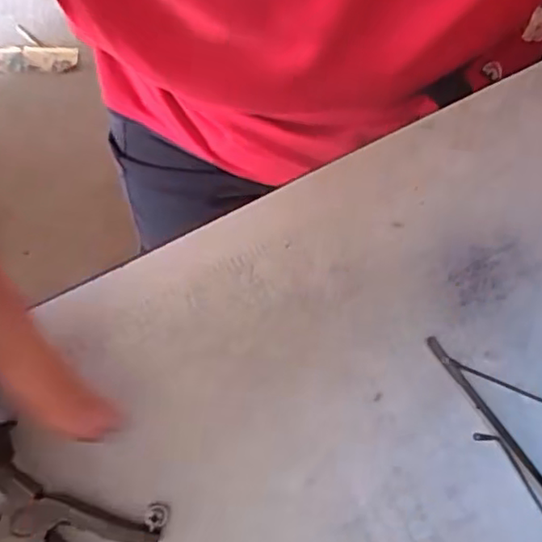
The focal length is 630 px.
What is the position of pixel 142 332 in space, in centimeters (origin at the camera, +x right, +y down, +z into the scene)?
(-5.9, 2.8, 31.4)

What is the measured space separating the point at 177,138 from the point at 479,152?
21.3cm

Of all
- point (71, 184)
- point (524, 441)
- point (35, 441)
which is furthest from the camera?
point (71, 184)

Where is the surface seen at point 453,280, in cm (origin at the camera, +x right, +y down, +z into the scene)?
(8.7, 0.4, 28.9)

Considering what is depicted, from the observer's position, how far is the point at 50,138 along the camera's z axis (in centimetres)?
117.7

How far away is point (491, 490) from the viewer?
0.278 meters

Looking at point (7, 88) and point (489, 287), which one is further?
point (7, 88)

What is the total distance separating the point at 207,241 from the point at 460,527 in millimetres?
174

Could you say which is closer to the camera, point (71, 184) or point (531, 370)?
point (531, 370)

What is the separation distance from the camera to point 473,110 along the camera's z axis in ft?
0.966

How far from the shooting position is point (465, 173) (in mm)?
293

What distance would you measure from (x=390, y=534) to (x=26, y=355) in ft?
0.557

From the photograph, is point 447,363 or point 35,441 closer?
point 447,363

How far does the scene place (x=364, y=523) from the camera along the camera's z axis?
0.936 ft

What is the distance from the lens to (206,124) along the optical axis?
0.390 m

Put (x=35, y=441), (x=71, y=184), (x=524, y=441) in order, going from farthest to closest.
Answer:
(x=71, y=184) > (x=35, y=441) > (x=524, y=441)

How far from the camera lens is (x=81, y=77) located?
1200 mm

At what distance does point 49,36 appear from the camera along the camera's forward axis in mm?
1207

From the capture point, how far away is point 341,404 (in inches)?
11.52

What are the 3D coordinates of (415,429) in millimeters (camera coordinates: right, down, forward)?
(67, 71, 286)

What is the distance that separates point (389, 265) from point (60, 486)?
17.6 centimetres

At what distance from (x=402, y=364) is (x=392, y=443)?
0.114 ft
